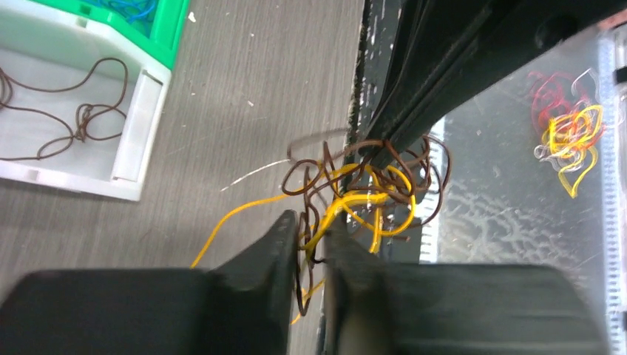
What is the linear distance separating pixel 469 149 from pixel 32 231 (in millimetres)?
486

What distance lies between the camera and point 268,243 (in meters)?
0.102

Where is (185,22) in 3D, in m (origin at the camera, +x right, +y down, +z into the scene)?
(-0.131, -0.161, 0.326)

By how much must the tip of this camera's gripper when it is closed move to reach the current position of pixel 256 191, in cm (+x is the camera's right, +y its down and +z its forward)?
(-5.6, -0.5, 18.2)

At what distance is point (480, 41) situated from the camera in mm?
94

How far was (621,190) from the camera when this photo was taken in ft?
1.793

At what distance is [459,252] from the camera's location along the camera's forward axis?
40.9 cm

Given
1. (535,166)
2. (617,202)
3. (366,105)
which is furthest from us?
(617,202)

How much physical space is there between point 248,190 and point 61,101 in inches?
7.12

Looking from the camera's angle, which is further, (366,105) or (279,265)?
(366,105)

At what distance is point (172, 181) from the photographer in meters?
0.305

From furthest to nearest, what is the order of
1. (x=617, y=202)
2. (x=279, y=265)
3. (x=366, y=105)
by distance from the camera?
(x=617, y=202) > (x=366, y=105) > (x=279, y=265)

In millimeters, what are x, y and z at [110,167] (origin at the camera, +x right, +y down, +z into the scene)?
(-182, -11, 285)

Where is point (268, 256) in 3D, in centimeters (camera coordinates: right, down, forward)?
(-1.3, 2.2, 9.1)

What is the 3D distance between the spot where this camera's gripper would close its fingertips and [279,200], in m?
0.193

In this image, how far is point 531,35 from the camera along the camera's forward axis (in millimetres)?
87

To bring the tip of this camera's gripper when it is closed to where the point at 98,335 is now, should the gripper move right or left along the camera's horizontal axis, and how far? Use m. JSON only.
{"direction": "left", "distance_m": 0.018}

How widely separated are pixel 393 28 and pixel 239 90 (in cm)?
22.8

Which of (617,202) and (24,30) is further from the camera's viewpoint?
(617,202)

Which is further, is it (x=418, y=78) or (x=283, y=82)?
(x=283, y=82)

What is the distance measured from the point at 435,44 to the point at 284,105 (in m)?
0.265

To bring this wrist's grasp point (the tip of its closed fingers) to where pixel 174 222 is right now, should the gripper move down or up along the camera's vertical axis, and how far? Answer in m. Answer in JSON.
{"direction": "down", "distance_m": 0.023}

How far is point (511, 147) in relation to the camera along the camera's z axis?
46.4 cm

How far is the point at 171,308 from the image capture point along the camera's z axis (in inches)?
1.26

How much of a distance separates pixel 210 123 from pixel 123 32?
0.107m

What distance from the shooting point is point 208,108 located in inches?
12.76

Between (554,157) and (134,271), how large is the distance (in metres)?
0.604
